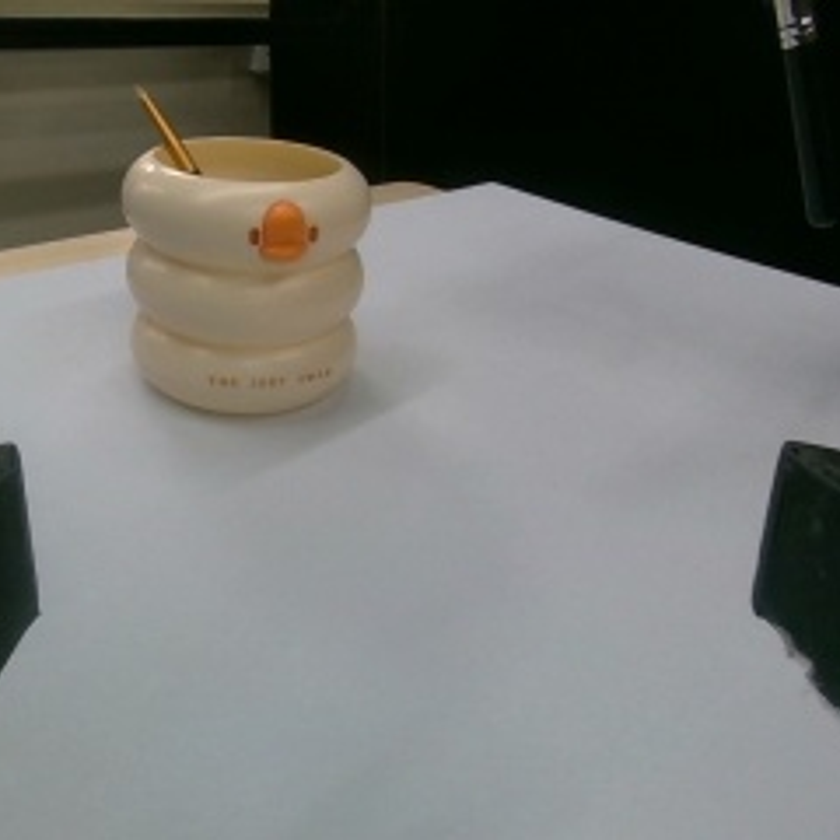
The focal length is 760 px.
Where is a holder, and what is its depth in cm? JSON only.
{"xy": [250, 274], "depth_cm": 28.9}
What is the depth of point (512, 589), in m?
0.25
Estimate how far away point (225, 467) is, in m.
0.29
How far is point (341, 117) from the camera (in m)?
1.51
